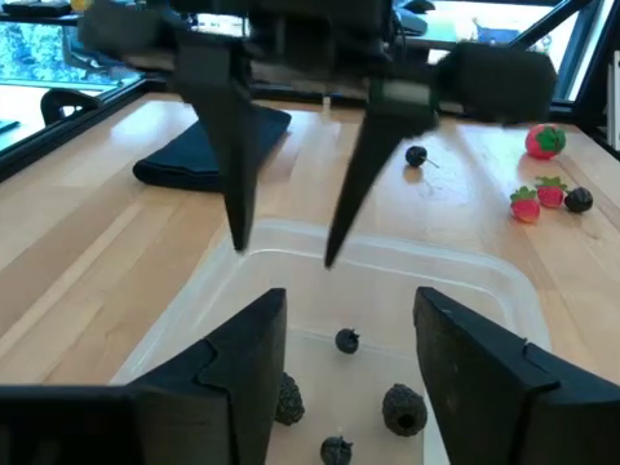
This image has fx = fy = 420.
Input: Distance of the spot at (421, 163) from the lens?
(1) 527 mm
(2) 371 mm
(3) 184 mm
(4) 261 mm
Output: (1)
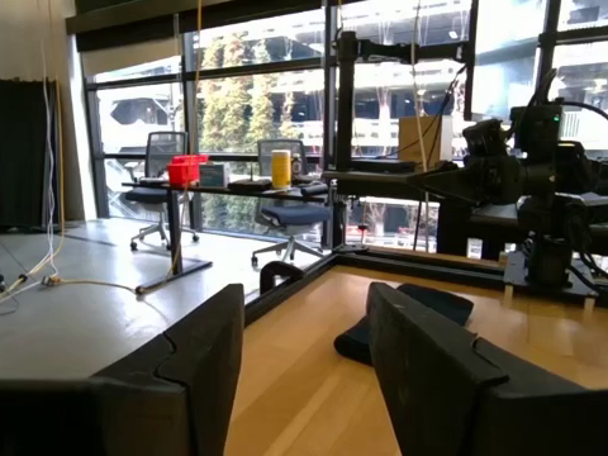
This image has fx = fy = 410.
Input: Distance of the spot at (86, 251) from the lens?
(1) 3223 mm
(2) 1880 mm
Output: (1)
